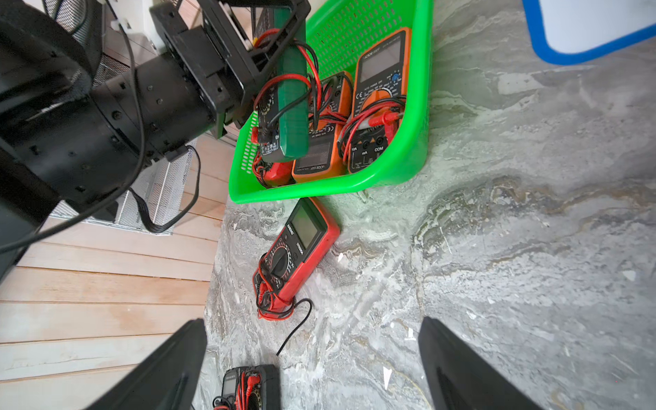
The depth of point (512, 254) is 20.3 cm.
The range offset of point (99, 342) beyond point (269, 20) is 36.1 cm.
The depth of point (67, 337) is 48.2 cm.
